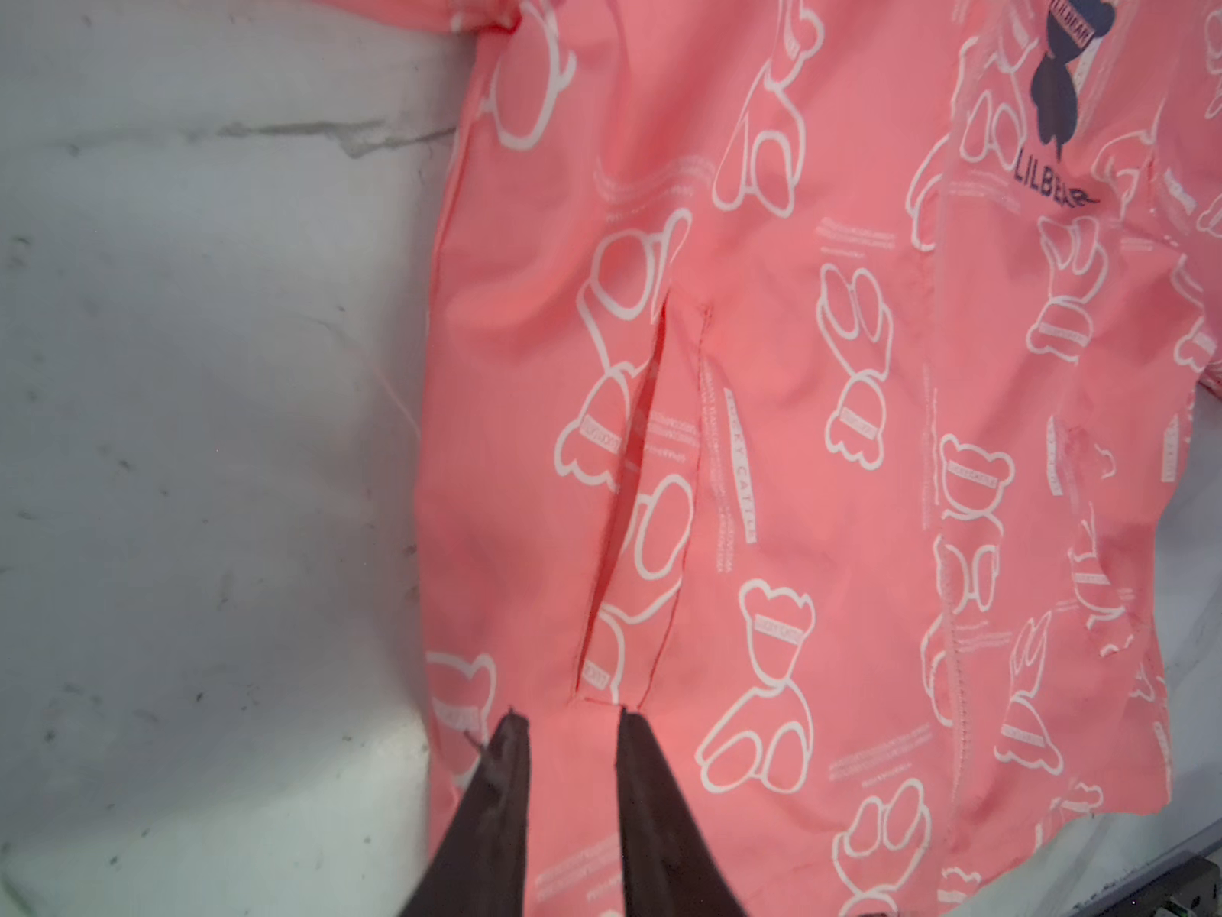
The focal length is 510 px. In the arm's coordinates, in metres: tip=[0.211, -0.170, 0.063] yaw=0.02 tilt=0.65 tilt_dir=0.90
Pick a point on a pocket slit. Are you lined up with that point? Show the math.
Pocket slit: at (641, 491)
Where the gripper would land, going straight down: (531, 682)
Error right in the image ≈ 0.029 m
Error up in the image ≈ 0.041 m
Image right, in the arm's axes = (cos(yaw), sin(yaw)) = (cos(0.02), sin(0.02)) = (1.000, 0.020)
Image up, in the arm's axes = (-sin(yaw), cos(yaw)) = (-0.020, 1.000)
Move = error right * image right + error up * image up = 0.029 * (1.000, 0.020) + 0.041 * (-0.020, 1.000) = (0.028, 0.042) m
Goal = tip + move = (0.211, -0.170) + (0.028, 0.042) = (0.239, -0.128) m
Length of the move = sqrt(0.028^2 + 0.042^2) = 0.050 m
Lined up (within 0.02 m)? 0.050 >= 0.02, so no
